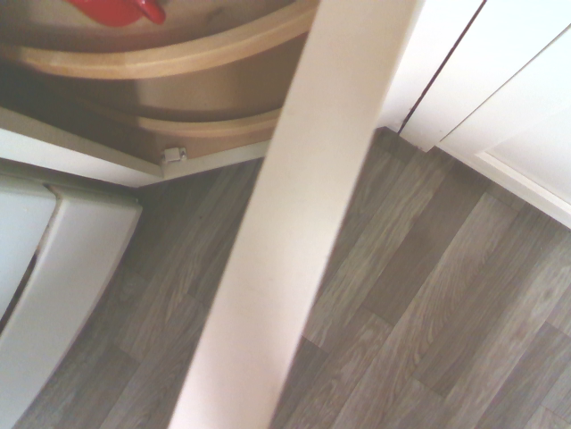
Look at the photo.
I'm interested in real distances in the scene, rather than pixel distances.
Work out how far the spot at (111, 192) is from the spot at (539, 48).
61.0 centimetres
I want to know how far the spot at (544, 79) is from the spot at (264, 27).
24.1 centimetres
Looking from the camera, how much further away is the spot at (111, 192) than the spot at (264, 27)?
36.6 centimetres
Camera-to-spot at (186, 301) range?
94.3 centimetres
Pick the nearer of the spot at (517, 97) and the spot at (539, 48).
the spot at (539, 48)
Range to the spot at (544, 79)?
46.4 centimetres
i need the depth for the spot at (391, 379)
91.8 centimetres
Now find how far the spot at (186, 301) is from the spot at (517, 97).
63.5 centimetres
